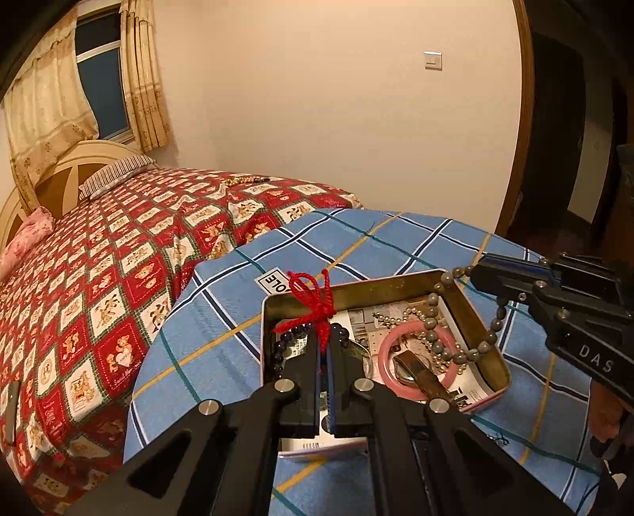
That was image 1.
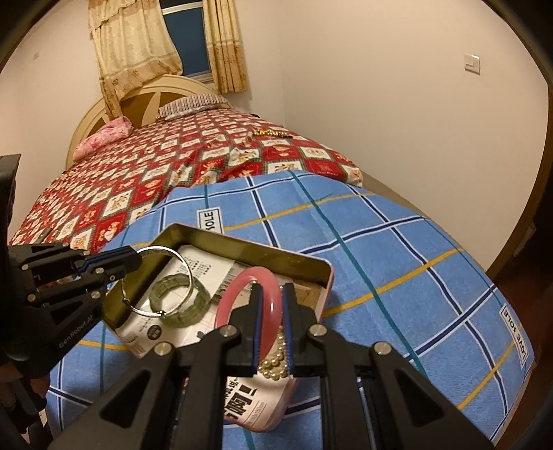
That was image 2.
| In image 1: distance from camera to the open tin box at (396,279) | 0.24 m. |
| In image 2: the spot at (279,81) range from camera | 1.90 m. |
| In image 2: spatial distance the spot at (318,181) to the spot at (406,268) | 0.20 m. |
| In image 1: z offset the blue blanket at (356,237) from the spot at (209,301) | 0.09 m. |
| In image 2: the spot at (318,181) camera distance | 0.34 m. |
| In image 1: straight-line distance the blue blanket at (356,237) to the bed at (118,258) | 0.49 m. |
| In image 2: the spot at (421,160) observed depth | 0.89 m. |
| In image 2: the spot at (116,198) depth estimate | 0.42 m. |
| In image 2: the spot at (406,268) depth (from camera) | 0.20 m. |
